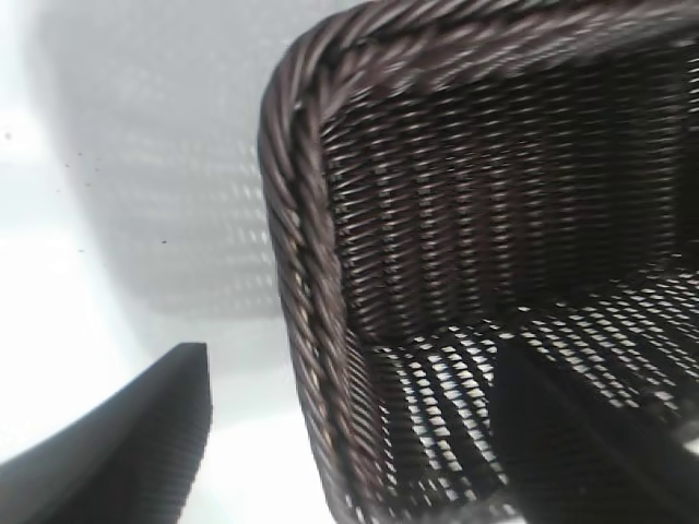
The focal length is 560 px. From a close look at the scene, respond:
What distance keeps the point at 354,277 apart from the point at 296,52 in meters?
0.142

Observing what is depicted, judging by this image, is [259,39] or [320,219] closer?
[320,219]

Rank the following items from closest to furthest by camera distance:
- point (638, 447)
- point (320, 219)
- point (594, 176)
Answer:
point (638, 447)
point (320, 219)
point (594, 176)

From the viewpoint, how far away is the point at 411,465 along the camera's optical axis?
21.0cm

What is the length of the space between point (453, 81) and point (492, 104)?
0.026 meters

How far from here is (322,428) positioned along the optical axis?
0.160m

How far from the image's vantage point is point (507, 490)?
0.199 meters

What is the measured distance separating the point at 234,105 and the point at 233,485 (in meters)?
0.187

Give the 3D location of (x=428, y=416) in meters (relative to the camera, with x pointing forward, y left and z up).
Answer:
(0.231, -0.029, -0.069)

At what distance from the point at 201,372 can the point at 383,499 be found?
0.110m

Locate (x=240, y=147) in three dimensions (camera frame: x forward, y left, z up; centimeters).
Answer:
(24.2, 5.0, 4.3)

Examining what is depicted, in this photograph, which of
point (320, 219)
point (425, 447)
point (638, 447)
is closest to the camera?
point (638, 447)

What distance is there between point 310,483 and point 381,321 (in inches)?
4.06

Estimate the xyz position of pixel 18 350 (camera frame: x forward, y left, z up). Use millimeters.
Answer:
(236, 140, -43)

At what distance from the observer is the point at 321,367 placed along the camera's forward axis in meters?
0.153

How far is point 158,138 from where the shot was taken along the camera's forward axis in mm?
230

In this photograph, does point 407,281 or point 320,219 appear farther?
point 407,281

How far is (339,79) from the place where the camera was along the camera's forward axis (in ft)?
0.431

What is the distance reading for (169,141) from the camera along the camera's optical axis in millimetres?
232

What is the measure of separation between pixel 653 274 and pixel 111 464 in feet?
0.975

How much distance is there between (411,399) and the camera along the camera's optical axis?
239 millimetres

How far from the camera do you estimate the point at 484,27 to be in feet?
0.448
